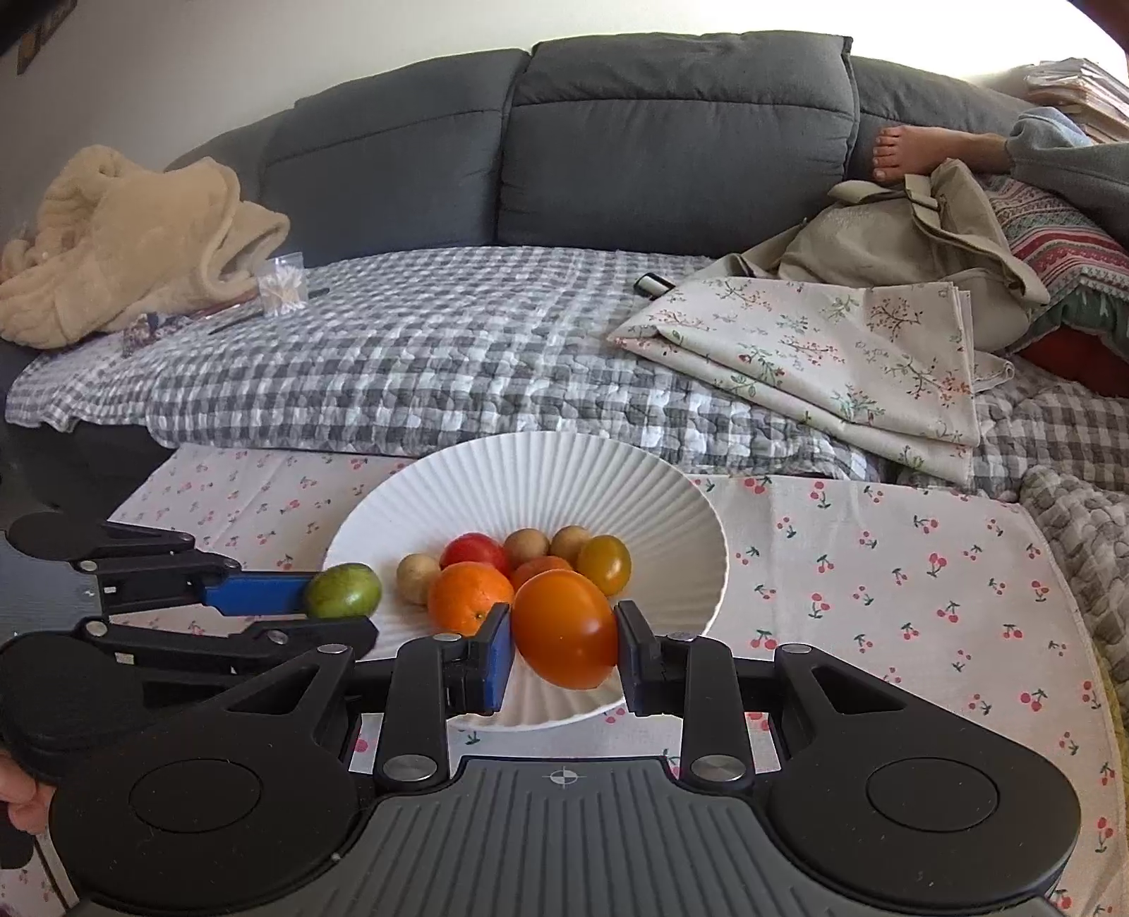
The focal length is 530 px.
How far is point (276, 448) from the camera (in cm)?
44.4
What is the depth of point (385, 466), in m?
0.402
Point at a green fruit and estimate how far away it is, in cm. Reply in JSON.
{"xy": [346, 590], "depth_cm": 19.0}
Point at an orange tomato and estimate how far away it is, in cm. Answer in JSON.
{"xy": [562, 622], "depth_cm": 12.8}
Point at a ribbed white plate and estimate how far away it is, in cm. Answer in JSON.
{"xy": [495, 485], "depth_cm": 33.7}
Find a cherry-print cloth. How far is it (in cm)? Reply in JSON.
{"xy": [943, 593], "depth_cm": 24.8}
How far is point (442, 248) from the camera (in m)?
0.840
